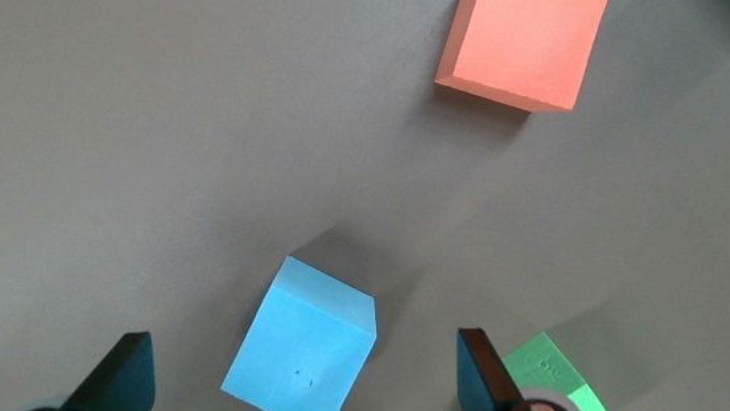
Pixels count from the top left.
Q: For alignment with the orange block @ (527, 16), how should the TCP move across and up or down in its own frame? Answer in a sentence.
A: The gripper should go 10.0 centimetres to the right and 11.3 centimetres up.
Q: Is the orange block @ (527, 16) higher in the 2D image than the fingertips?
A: Yes.
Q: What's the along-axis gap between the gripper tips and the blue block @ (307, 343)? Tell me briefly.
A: Approx. 8.8 centimetres.
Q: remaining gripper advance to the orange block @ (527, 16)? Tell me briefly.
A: 9.0 centimetres along the approach axis.
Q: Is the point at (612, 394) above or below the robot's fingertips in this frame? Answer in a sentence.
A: The point at (612, 394) appears below the robot's fingertips in the frame.
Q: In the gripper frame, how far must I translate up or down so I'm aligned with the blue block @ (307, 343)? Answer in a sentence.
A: Shift 4.6 centimetres down to line up.
